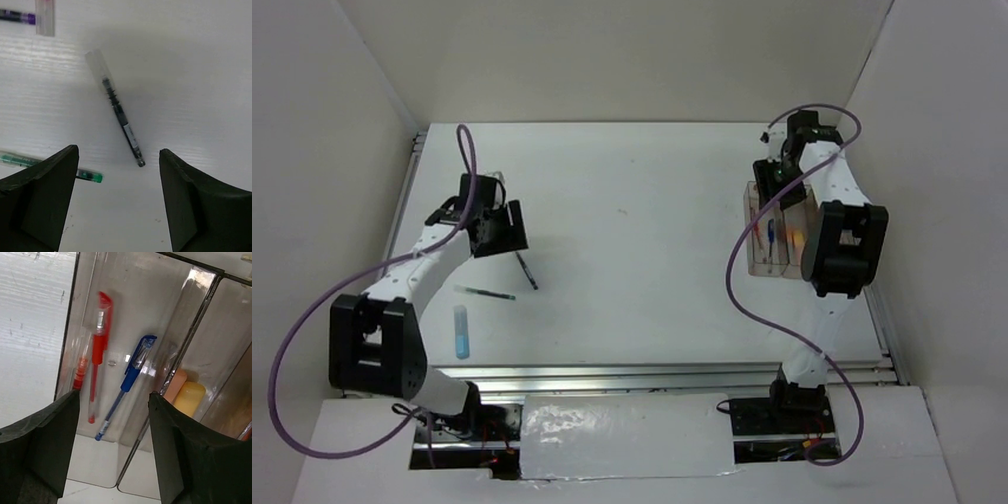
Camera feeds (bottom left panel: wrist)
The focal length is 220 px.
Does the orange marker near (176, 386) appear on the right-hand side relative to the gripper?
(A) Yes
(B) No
(A)
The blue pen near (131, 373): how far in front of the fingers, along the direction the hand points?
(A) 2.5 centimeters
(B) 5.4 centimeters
(B)
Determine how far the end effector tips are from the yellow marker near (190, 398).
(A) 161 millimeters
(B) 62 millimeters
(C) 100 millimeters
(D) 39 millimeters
(C)
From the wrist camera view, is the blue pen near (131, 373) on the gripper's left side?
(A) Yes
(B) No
(B)
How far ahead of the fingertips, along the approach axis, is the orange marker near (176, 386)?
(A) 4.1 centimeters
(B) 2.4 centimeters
(A)
